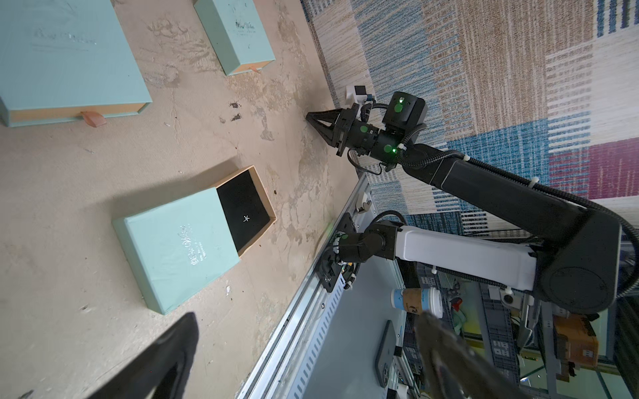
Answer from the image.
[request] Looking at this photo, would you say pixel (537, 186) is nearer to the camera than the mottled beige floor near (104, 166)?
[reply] no
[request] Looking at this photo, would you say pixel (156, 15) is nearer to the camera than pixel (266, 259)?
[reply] yes
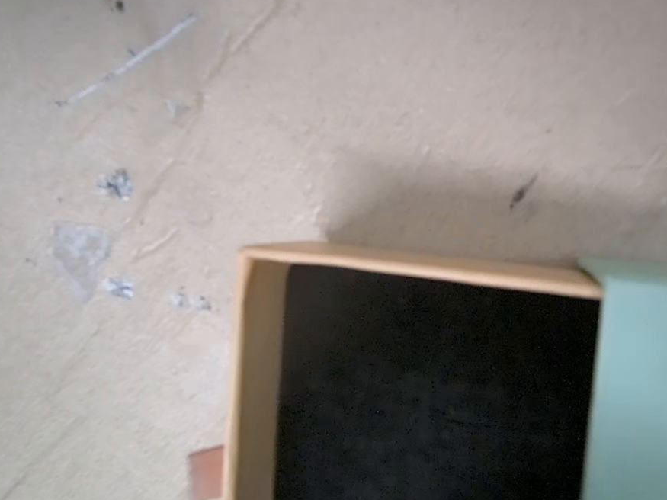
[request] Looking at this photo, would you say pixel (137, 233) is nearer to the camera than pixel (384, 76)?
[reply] no
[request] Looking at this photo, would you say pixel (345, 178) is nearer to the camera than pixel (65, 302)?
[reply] yes
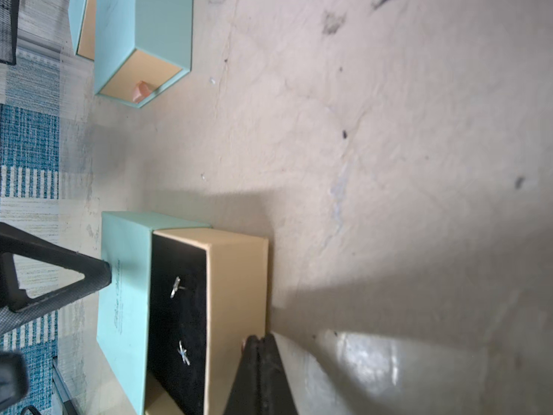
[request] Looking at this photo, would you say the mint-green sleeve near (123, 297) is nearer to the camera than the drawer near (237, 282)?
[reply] no
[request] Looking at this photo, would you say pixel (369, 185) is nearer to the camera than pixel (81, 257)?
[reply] yes
